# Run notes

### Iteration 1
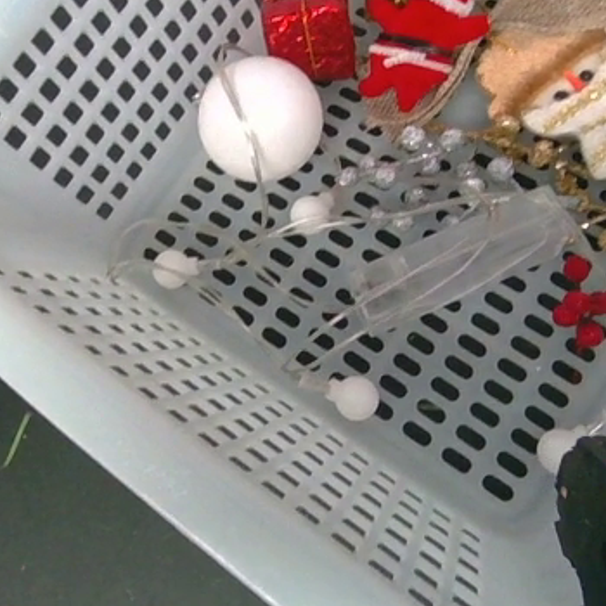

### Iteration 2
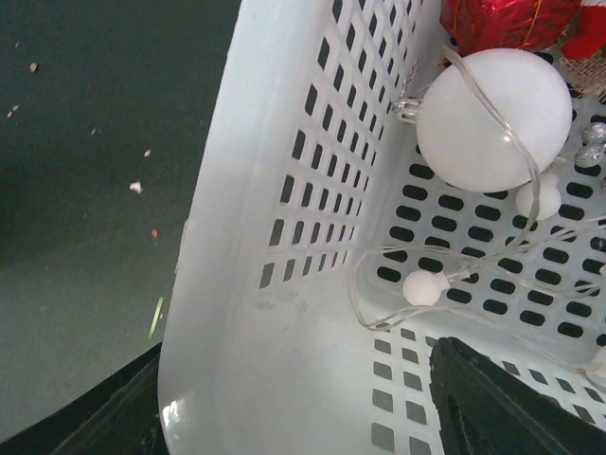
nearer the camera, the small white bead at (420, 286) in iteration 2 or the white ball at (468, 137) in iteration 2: the white ball
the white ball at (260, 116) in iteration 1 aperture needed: 4.7 cm
